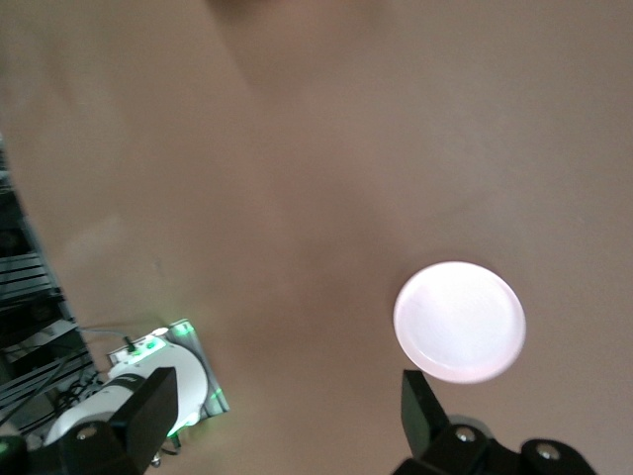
Prompt: Depth estimate for point column 313, row 321, please.
Response: 66.3 centimetres.

Prompt: How far does point column 553, row 357 lie from the point of view of this shot?
Response: I'd estimate 55.9 centimetres.

Prompt: I want to know how far point column 118, row 428 is from the camera.
Response: That's 11.4 centimetres.

